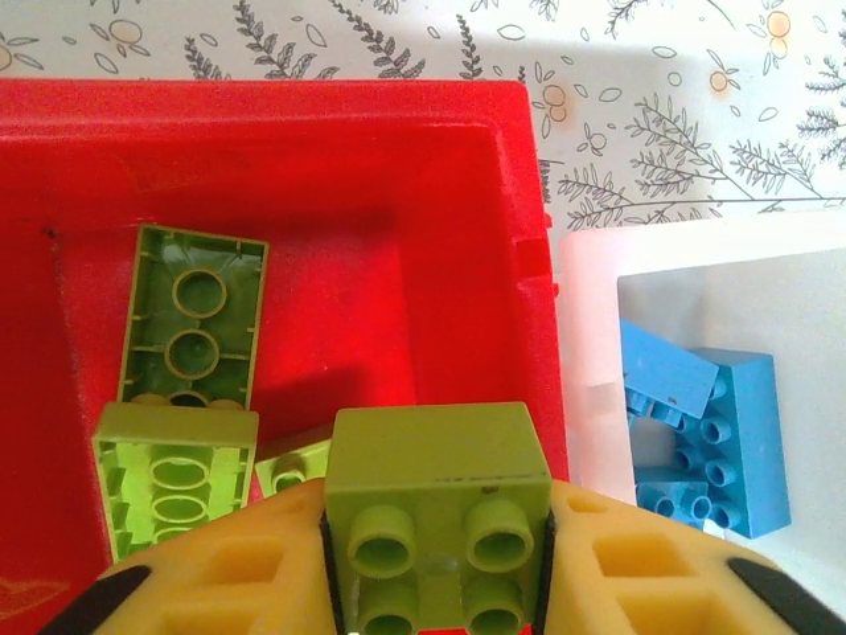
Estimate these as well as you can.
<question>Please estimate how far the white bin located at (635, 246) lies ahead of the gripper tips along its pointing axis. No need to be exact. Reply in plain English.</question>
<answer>Estimated 35 mm.</answer>
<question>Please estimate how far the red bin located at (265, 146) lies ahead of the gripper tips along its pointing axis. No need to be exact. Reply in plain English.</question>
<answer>Estimated 29 mm.</answer>
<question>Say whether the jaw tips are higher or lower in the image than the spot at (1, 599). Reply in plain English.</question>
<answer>The jaw tips are higher in the image.</answer>
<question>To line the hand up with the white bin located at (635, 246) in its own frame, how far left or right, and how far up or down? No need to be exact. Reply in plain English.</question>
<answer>Move the gripper 42 mm right and 38 mm up.</answer>
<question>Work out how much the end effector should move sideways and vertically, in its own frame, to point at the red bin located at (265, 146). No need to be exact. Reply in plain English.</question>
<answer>The in-plane displacement from the gripper axis to the red bin located at (265, 146) amounts to 32 mm left and 59 mm up.</answer>
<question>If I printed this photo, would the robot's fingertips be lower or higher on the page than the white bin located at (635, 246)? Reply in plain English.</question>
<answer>In the photo, the robot's fingertips appear lower than the white bin located at (635, 246).</answer>
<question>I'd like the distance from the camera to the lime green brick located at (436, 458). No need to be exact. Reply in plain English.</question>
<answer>About 77 mm.</answer>
